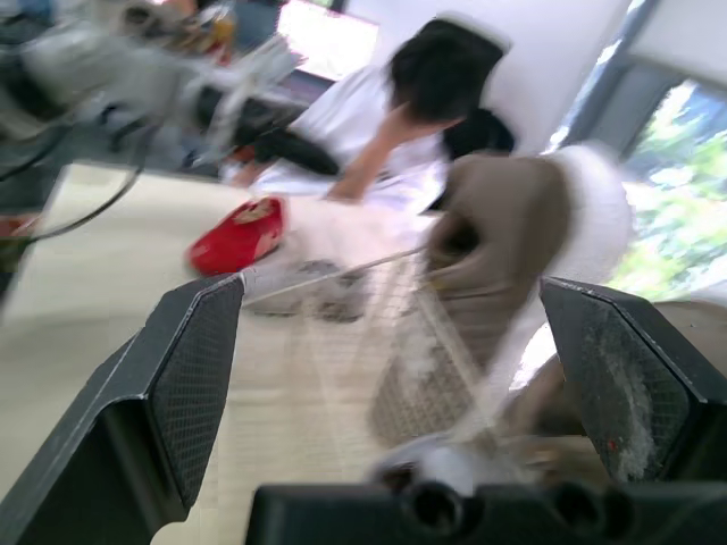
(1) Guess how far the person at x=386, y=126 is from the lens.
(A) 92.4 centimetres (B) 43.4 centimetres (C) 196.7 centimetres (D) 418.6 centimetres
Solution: A
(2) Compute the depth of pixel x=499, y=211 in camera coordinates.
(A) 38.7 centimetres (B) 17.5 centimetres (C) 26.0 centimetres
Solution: C
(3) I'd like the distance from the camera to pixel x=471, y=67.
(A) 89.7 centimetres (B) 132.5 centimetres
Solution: A
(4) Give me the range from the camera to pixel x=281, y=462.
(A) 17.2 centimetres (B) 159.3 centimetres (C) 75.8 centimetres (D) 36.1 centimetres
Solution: D
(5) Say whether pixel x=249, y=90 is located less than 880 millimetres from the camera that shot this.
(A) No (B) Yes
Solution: B
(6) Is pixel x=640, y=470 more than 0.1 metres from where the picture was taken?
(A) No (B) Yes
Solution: A
